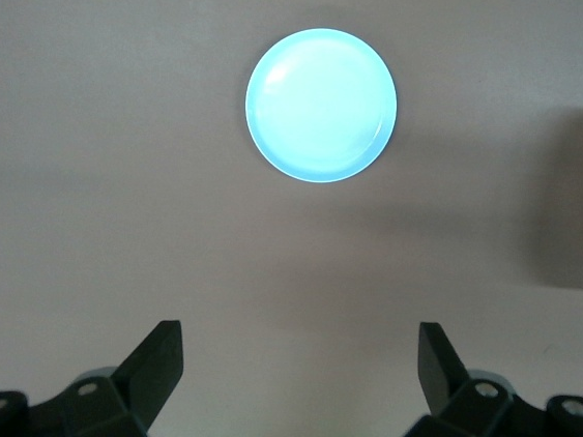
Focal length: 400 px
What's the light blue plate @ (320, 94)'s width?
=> 185 mm
